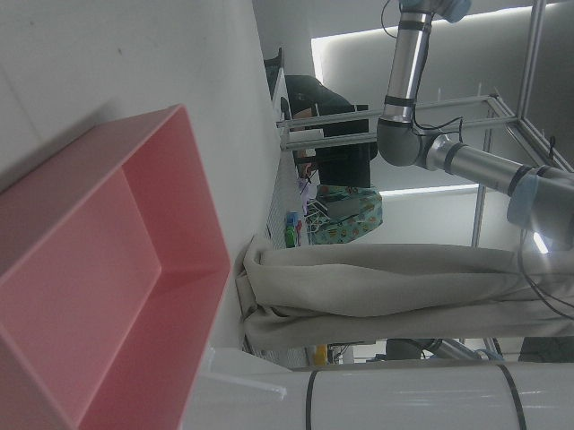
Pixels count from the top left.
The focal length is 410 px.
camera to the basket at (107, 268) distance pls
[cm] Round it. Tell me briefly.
Along the camera's viewing axis, the basket at (107, 268) is 46 cm out.
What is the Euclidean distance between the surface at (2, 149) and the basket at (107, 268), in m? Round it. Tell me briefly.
distance from the surface at (2, 149) to the basket at (107, 268) is roughly 0.17 m
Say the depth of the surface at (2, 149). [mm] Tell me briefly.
The surface at (2, 149) appears at a camera distance of 337 mm.
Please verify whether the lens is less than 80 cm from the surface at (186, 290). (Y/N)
Y
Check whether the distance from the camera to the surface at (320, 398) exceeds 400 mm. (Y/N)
Y
